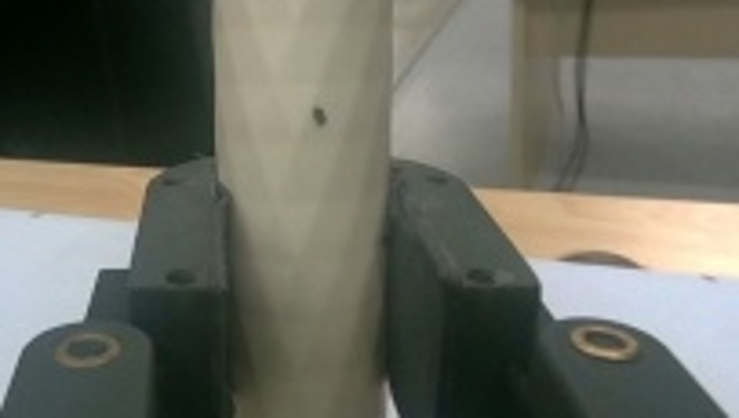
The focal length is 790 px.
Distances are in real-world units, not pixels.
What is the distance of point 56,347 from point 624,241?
1.412 ft

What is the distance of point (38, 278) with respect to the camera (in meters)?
0.445

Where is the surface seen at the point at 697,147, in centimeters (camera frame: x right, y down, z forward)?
(68.4, -12.9, 181.7)

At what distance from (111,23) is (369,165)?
4.803 feet

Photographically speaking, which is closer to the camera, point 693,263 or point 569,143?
point 693,263

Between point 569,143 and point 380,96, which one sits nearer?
point 380,96

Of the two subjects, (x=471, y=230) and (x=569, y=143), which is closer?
(x=471, y=230)

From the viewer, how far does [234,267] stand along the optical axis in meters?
0.091

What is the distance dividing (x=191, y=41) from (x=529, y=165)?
2.425 feet

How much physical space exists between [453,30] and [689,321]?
8.112 feet

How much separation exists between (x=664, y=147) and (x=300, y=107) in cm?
186.5

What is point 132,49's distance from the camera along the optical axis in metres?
1.482

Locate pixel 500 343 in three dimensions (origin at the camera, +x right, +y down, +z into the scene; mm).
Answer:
(12, 13, 78)

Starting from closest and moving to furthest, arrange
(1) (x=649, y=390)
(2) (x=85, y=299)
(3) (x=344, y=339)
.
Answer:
(1) (x=649, y=390), (3) (x=344, y=339), (2) (x=85, y=299)

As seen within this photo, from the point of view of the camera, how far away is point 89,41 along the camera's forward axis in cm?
140.7

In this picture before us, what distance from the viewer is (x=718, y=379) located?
1.126 feet

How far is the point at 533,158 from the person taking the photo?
5.584 feet

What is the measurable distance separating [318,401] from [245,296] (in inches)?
0.58

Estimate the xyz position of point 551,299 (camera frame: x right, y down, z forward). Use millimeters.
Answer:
(85, 44, 396)

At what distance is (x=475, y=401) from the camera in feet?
0.263

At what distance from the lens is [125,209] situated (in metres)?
0.535

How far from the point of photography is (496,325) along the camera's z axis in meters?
0.078

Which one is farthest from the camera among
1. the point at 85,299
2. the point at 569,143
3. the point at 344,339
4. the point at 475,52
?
the point at 475,52
